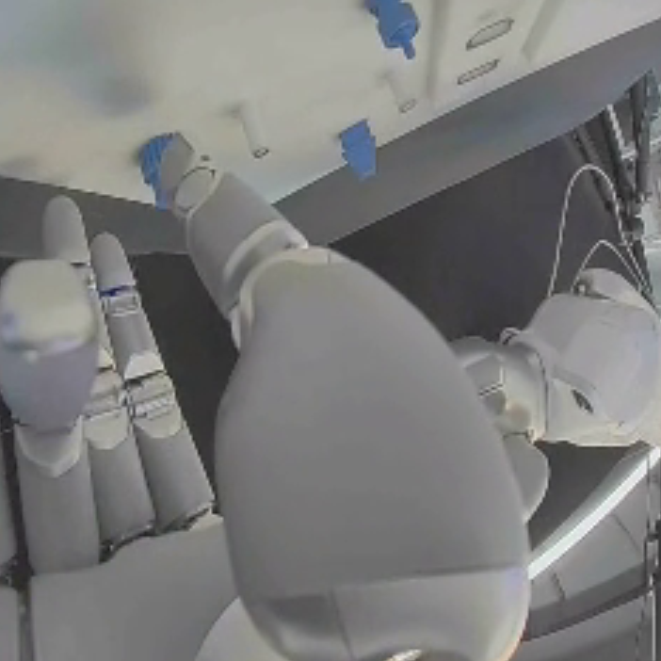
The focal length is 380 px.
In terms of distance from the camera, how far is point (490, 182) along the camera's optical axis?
2.195 ft

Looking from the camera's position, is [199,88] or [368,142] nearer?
[199,88]

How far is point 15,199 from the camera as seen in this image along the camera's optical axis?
11.7cm

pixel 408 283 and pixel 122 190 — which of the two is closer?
pixel 122 190

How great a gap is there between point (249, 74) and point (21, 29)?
8.5cm

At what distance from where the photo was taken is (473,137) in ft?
1.224

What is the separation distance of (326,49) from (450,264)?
62.9cm

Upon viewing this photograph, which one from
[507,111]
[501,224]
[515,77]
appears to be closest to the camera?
[515,77]

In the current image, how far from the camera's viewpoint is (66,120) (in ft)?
0.316

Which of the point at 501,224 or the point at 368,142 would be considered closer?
the point at 368,142

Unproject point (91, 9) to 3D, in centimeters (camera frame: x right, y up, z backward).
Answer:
(-5.5, 6.4, -6.7)

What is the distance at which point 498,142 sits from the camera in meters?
0.462

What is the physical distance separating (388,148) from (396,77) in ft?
0.395

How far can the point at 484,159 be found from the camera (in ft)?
1.760

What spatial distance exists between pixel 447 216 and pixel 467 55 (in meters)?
0.551

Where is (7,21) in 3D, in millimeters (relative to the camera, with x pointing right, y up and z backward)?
(-70, 58, -53)

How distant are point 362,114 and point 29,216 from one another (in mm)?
186

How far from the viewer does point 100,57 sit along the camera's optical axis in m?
0.082

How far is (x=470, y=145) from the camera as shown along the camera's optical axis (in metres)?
0.407

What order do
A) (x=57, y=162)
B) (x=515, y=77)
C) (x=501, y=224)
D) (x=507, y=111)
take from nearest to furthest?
1. (x=57, y=162)
2. (x=515, y=77)
3. (x=507, y=111)
4. (x=501, y=224)

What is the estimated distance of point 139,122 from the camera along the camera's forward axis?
122mm

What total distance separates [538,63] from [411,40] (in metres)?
0.171

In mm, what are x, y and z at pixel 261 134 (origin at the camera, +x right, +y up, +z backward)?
(-26, 65, -147)
